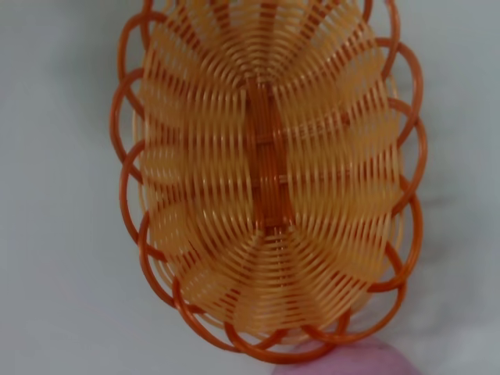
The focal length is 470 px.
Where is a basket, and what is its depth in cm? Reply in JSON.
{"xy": [264, 159], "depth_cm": 22.2}
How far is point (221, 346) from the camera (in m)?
0.176
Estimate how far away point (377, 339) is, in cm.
20.3
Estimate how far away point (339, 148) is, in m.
0.217
